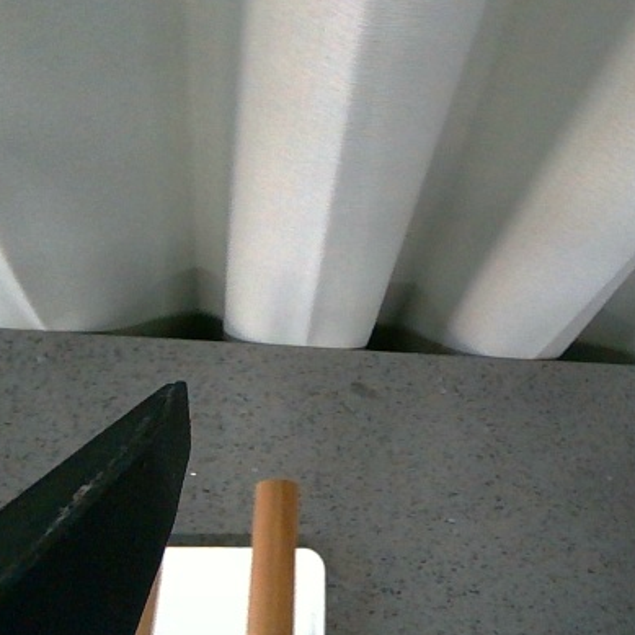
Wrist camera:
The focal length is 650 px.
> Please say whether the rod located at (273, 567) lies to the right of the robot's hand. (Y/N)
N
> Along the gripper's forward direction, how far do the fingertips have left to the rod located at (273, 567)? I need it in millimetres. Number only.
52
